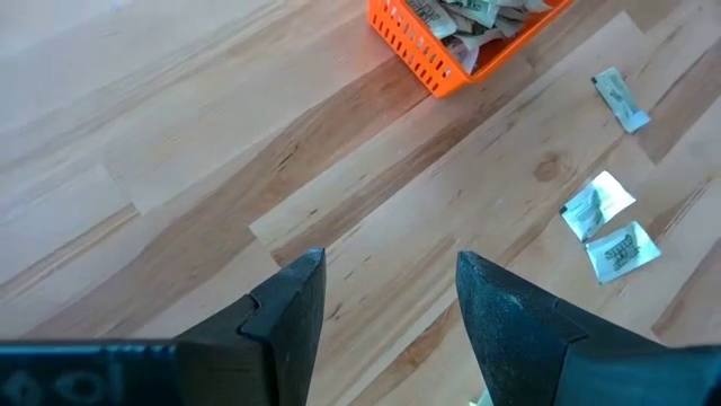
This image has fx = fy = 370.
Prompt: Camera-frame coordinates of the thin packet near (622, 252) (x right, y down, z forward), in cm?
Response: (22.0, 3.8, 30.7)

